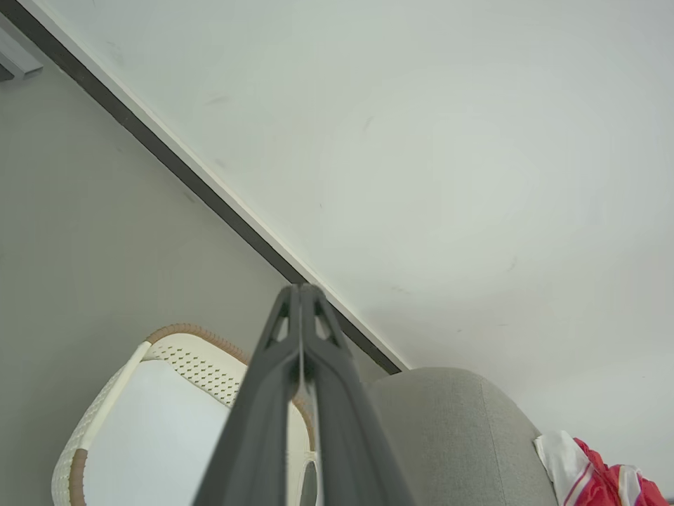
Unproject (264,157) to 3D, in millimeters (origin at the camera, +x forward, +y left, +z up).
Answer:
(674, 145, 189)

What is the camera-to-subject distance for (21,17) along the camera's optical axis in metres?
0.530

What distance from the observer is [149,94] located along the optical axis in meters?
0.616

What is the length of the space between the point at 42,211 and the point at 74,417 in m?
0.301

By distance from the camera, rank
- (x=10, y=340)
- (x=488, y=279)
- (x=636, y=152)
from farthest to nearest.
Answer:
(x=488, y=279)
(x=636, y=152)
(x=10, y=340)

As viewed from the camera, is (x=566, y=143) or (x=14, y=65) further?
(x=566, y=143)

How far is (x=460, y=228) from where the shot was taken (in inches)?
28.68

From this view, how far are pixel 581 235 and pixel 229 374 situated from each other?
0.698 m

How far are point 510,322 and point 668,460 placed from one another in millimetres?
886

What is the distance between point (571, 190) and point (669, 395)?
0.732 metres

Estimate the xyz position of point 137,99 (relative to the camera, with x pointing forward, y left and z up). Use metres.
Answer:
(0.619, 0.381, 0.297)

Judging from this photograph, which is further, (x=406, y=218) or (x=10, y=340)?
(x=406, y=218)

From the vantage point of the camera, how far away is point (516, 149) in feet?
2.051

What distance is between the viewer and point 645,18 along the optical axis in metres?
0.500

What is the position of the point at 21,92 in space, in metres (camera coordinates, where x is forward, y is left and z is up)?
(0.502, 0.525, 0.272)

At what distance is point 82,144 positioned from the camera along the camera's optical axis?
21.89 inches

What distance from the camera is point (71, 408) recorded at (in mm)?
372

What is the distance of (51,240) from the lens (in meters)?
0.444

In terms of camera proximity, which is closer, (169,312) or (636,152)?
(169,312)

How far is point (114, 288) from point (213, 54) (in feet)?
1.395

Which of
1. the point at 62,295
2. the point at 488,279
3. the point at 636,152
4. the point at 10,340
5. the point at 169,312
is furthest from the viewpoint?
the point at 488,279

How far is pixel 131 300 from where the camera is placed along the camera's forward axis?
502 millimetres

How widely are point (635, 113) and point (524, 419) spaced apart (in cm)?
53.8
